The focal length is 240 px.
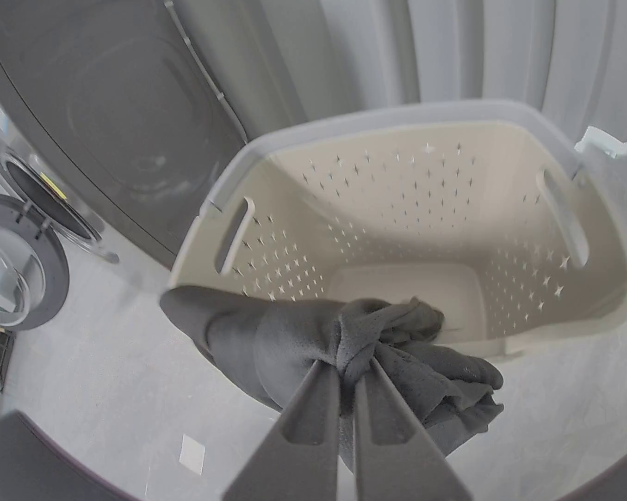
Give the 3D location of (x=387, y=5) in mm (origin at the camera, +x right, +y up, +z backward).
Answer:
(149, 540, -352)

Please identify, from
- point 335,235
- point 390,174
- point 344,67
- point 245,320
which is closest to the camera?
point 245,320

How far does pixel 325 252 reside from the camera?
19.60 inches

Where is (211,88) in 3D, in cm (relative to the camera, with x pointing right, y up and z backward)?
(-25.3, 37.6, -47.8)

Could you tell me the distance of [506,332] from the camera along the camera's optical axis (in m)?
0.291

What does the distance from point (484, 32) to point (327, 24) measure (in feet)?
1.333

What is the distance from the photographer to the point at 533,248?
0.214m

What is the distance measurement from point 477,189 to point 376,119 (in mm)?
179

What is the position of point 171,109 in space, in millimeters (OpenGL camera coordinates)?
(-290, 269, -395)

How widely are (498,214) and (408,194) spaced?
0.458ft

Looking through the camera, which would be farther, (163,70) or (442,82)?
(442,82)

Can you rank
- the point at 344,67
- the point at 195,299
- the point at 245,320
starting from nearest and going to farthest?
the point at 245,320
the point at 195,299
the point at 344,67

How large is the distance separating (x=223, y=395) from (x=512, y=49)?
1.088 meters

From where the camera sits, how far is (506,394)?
0.999ft

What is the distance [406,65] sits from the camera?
478mm

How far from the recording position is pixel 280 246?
15.47 inches

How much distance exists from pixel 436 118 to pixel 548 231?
0.180 meters

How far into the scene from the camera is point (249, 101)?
620 millimetres

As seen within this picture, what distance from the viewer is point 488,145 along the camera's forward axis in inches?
9.01

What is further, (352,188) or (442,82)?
(442,82)

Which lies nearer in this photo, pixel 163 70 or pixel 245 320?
pixel 245 320

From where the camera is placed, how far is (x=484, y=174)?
0.263m

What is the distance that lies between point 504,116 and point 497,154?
0.050 meters
